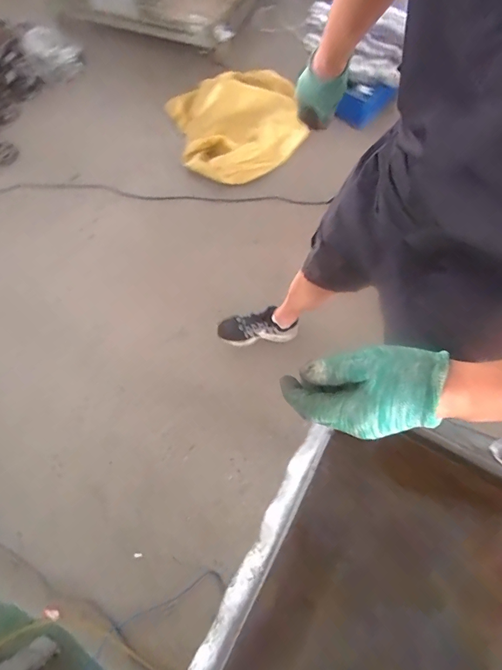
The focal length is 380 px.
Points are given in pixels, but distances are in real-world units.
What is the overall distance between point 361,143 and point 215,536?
1658mm

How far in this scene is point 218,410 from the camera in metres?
1.323

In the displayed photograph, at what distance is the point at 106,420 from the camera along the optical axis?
4.569 feet

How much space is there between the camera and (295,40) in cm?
203.0

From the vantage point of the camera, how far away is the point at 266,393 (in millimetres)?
1340

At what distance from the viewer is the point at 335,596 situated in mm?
613

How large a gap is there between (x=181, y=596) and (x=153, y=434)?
0.512m

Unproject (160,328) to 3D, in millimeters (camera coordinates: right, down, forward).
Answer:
(-367, -27, 1553)

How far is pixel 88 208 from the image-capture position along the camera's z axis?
1.692 meters

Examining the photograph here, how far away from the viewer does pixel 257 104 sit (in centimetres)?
173.1

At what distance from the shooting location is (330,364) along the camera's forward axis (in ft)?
1.093

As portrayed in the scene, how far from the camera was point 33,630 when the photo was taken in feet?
3.599

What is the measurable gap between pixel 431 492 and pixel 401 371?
425mm

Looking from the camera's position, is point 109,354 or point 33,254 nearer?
point 109,354

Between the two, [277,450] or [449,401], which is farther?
[277,450]

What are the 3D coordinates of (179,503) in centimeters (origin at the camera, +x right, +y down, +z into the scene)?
(-22.4, 52.8, 120.4)

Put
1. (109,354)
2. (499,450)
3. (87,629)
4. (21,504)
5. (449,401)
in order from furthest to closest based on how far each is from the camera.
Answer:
(109,354)
(21,504)
(87,629)
(499,450)
(449,401)

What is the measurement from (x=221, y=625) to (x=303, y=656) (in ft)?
0.741

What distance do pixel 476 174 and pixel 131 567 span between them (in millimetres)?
1317

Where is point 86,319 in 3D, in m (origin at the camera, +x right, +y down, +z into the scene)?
(-0.655, -0.061, 1.532)

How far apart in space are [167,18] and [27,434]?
1848 millimetres

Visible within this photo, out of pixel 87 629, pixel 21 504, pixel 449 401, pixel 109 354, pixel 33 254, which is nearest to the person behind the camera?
pixel 449 401
